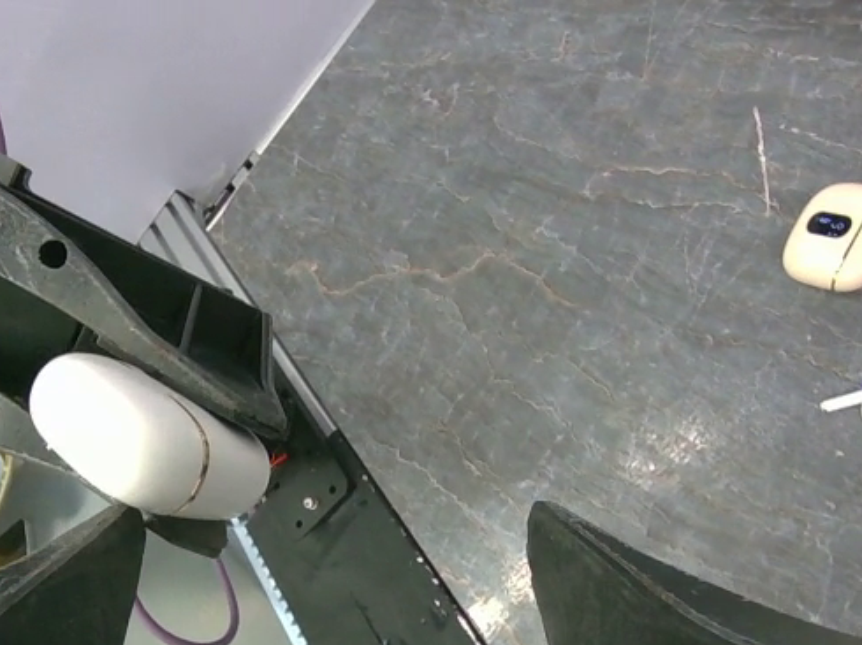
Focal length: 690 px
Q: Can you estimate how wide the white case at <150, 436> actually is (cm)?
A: 2.5
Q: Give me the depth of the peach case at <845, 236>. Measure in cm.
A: 33.7
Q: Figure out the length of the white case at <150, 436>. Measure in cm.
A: 5.5
